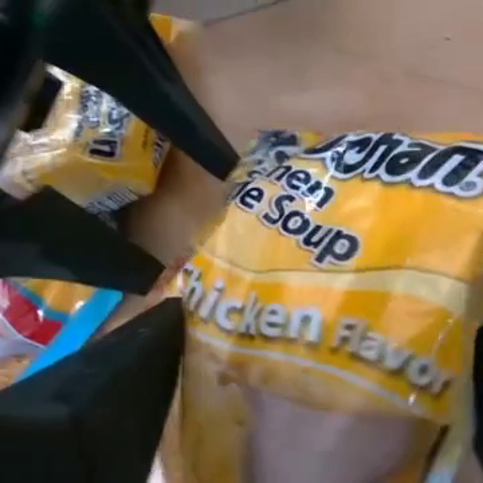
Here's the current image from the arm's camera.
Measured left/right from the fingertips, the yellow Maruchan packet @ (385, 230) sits 1.0 cm right.
